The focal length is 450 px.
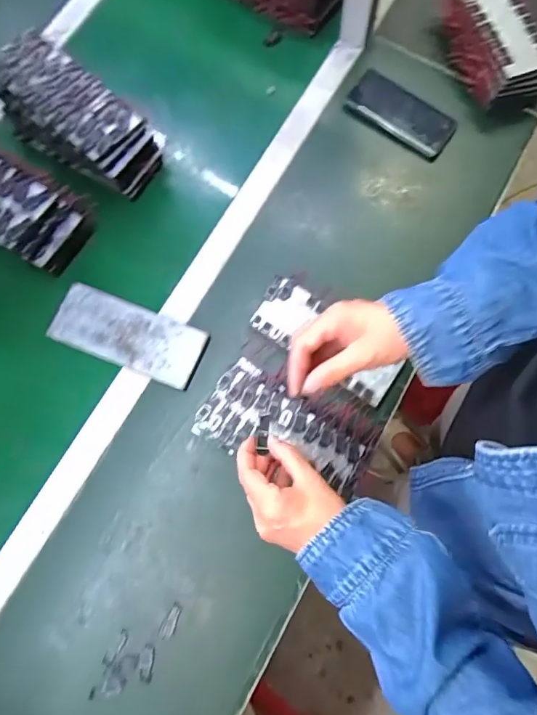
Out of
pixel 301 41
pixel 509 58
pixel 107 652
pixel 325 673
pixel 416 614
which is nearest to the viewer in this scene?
pixel 416 614

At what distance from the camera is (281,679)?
1.105 m

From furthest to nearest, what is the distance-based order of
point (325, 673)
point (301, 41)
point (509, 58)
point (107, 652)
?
point (325, 673), point (301, 41), point (509, 58), point (107, 652)

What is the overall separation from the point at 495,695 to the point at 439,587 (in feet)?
0.235

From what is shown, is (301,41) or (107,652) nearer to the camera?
(107,652)

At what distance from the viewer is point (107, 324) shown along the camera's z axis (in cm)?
61.0

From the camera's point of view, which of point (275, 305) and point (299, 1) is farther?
point (299, 1)

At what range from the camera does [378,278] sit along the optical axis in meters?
0.736

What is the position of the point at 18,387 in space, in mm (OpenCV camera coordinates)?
(-373, 45, 704)

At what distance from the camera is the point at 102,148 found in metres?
0.560

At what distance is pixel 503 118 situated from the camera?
0.658 meters

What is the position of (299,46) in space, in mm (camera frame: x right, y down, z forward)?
(51, -490, 708)

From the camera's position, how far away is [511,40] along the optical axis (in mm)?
616

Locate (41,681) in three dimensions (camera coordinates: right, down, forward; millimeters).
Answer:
(-254, 365, 518)

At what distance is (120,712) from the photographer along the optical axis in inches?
20.00

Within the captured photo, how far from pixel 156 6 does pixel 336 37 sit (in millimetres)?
268

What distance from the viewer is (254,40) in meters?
0.699

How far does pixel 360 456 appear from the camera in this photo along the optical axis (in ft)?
1.691

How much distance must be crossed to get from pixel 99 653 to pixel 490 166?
83.0 cm

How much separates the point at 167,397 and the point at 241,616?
0.926ft

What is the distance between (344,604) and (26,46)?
745mm

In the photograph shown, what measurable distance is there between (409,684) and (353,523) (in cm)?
11.8

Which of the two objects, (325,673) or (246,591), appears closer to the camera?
(246,591)
